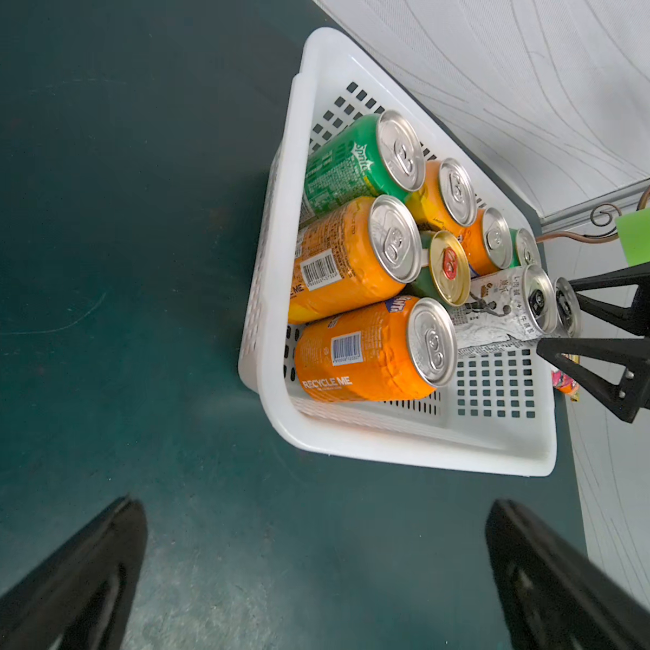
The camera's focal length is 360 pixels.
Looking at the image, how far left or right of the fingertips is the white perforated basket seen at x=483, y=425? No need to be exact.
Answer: Right: 18 cm
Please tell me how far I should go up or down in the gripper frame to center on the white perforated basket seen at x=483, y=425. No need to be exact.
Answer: Down: 19 cm
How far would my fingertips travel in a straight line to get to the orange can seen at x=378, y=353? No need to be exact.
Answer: About 14 cm
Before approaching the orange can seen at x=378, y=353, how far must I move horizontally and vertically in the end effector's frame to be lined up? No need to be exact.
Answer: Right: 4 cm and down: 3 cm
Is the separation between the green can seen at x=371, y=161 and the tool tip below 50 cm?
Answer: Yep
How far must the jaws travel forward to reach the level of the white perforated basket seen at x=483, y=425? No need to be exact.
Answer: About 24 cm
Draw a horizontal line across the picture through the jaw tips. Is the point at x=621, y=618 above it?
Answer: Nope
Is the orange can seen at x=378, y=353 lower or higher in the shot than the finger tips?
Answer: Higher
